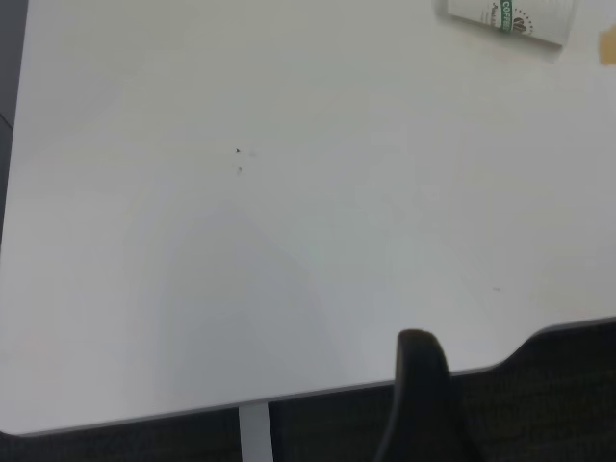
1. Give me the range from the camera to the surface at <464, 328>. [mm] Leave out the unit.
475
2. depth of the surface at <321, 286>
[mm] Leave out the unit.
498
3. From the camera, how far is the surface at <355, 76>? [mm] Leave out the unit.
596
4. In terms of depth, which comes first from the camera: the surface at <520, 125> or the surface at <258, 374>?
surface at <258, 374>
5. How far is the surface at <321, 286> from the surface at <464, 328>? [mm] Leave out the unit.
121
